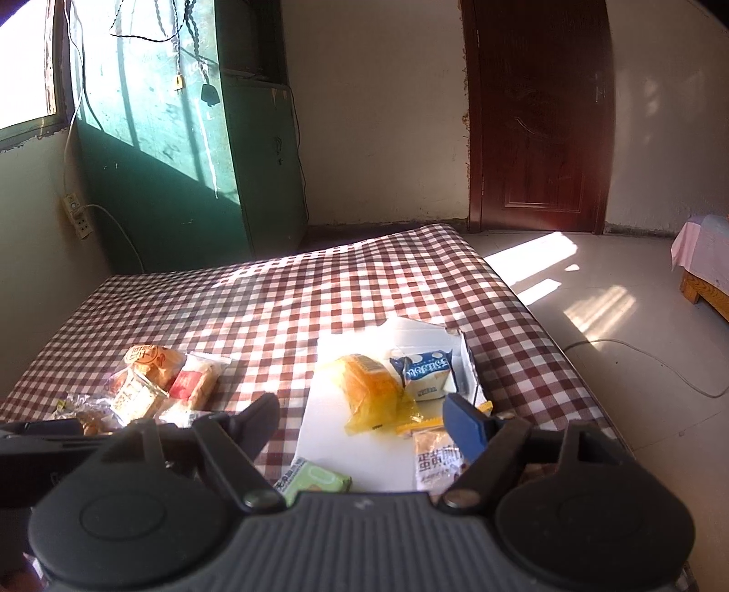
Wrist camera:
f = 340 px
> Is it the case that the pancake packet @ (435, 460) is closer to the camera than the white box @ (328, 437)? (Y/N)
Y
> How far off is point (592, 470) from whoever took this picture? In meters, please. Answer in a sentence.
From the viewpoint of this photo, point (592, 470) is 0.057 m away.
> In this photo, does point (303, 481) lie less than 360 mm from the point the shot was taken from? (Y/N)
Y
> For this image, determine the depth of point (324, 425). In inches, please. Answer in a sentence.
Point (324, 425) appears at a camera distance of 12.3 in.
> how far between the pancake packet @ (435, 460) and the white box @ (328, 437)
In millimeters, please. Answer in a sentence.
From the pancake packet @ (435, 460) to the white box @ (328, 437) it is 117 mm.
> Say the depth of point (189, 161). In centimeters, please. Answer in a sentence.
From the lens, point (189, 161) is about 78.3 cm away.
